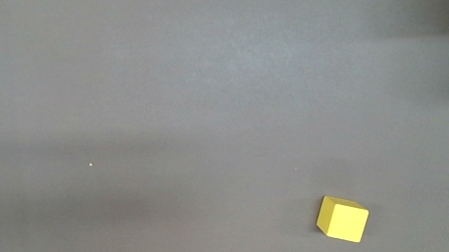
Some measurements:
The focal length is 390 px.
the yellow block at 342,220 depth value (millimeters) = 549
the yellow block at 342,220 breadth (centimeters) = 6.2
